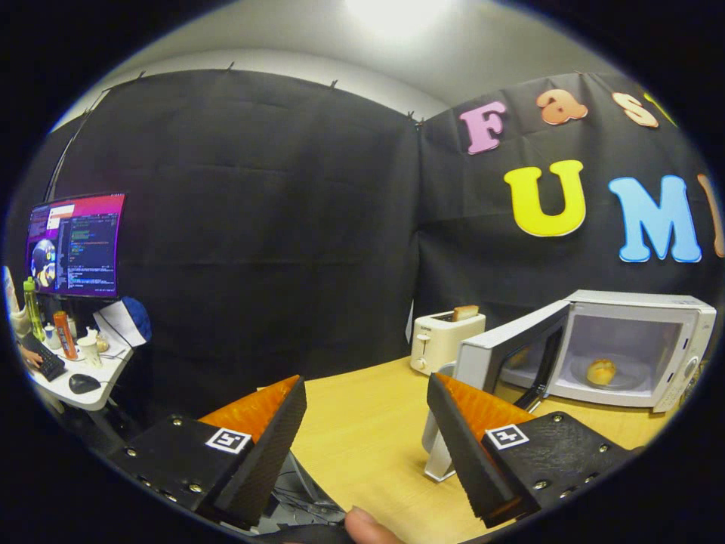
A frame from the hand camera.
farther of the pale wooden counter @ x=368, y=431 and the cream two-slot toaster @ x=445, y=340: cream two-slot toaster
closer one (the spot at x=408, y=159, the spot at x=408, y=402): spot at x=408, y=402
depth at the spot at x=558, y=341 (cm): 33.1
distance from camera to the spot at x=451, y=263 (cm): 100.1
foreground pick, the spot at x=397, y=425 vs the spot at x=572, y=237: spot at x=397, y=425
